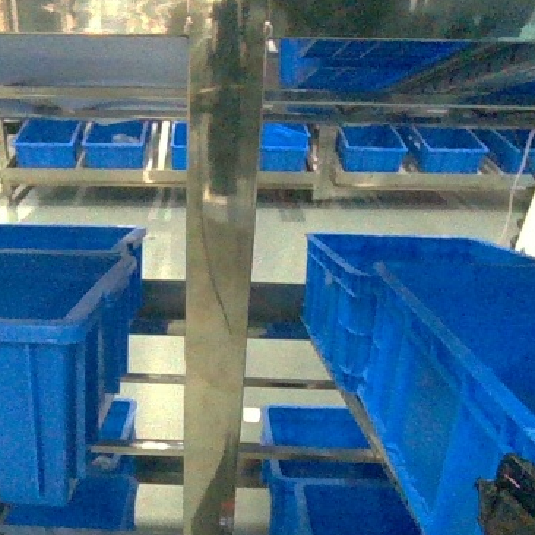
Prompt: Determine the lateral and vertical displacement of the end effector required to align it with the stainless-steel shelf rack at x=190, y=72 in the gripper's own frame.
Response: Move the gripper 0.008 metres to the left and 0.043 metres up.

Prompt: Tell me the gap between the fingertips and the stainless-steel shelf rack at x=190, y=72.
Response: My estimate: 0.241 metres.

